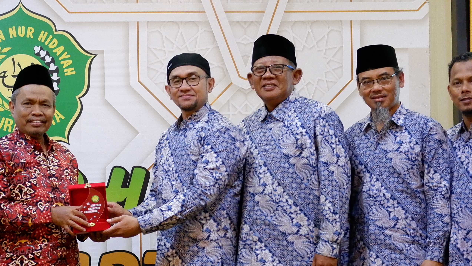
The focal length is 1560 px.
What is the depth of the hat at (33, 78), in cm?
628.0
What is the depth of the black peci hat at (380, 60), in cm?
645.0
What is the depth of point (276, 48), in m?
6.225
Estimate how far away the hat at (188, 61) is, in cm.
635.0
